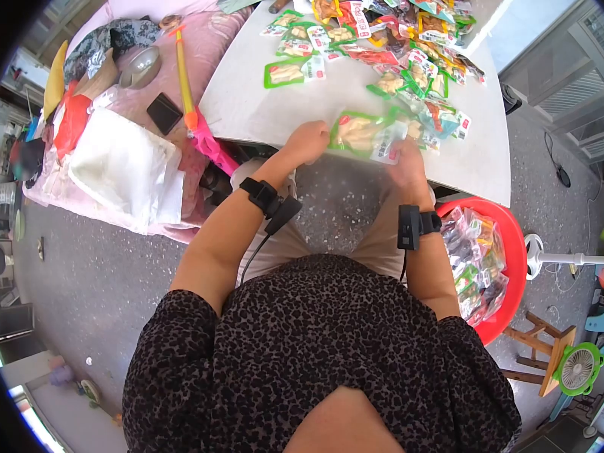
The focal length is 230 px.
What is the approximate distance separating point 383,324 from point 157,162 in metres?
0.529

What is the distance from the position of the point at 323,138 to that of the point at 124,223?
0.503 metres

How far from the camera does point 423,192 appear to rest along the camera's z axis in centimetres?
34.3

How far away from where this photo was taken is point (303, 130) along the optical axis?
0.366 metres

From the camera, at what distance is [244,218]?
0.321 meters

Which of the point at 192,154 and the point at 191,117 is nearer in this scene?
the point at 191,117

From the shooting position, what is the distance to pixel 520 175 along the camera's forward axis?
0.841 meters

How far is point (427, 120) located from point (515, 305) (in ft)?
3.052

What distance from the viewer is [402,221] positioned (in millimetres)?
330

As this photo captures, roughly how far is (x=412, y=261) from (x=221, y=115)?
0.496 meters

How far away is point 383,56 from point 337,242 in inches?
26.45

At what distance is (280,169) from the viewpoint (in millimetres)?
344

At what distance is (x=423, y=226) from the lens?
1.127 ft

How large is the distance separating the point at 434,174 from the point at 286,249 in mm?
351

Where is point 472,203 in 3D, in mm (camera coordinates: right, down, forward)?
(682, -93, 745)

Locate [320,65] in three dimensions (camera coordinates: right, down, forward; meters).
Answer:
(0.035, -0.374, 0.441)

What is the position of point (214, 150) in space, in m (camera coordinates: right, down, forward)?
(-0.192, -0.162, 0.456)

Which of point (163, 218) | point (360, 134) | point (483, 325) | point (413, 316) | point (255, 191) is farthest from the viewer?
point (483, 325)

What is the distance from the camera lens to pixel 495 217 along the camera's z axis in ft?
2.457

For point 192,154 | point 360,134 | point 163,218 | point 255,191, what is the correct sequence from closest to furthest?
point 255,191, point 360,134, point 163,218, point 192,154

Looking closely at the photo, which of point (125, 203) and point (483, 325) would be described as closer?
point (125, 203)

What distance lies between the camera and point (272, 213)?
36.0 cm
